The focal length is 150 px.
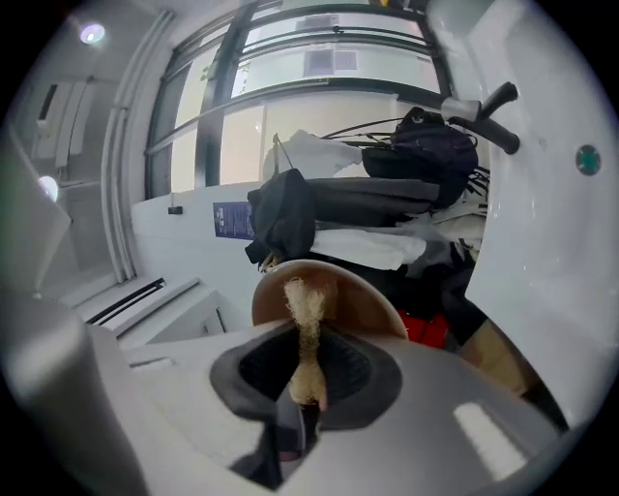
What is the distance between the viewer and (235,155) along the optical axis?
1333 millimetres

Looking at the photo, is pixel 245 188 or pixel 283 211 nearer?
pixel 283 211

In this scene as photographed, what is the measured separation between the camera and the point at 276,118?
3.707 ft

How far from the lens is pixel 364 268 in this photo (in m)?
0.580

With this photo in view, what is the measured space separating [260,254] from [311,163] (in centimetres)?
55.9

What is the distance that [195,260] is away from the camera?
135.1cm

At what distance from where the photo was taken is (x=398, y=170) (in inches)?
21.39

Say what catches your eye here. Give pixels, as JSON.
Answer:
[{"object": "bowl", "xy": [360, 293]}]

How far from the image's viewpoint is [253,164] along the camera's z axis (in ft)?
4.323

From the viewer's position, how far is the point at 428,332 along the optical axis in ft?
1.706

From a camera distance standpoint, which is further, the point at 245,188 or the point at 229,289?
the point at 229,289

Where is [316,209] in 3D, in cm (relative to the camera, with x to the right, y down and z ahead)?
(2.4, -15.4, 58.5)

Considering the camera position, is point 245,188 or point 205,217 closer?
point 245,188

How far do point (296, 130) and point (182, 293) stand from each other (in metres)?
2.017

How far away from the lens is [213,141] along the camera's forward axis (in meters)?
1.265

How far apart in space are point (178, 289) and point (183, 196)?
963 mm

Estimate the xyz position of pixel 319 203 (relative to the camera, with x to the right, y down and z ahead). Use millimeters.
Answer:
(35, -176, 577)

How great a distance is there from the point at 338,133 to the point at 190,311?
1.781 m
